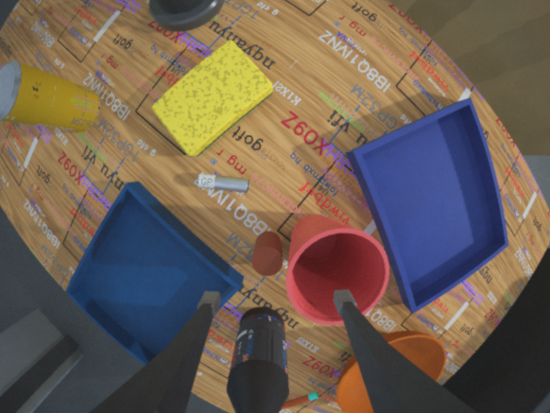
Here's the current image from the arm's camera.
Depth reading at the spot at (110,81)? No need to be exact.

approx. 10 inches

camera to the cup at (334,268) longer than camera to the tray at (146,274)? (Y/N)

N

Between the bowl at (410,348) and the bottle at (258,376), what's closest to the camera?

the bottle

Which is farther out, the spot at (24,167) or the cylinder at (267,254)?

the spot at (24,167)

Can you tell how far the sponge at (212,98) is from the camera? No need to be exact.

approx. 9 inches

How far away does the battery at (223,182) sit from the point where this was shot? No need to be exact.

approx. 10 inches

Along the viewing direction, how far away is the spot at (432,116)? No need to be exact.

approx. 9 inches

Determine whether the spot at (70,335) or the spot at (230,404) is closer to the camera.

the spot at (230,404)

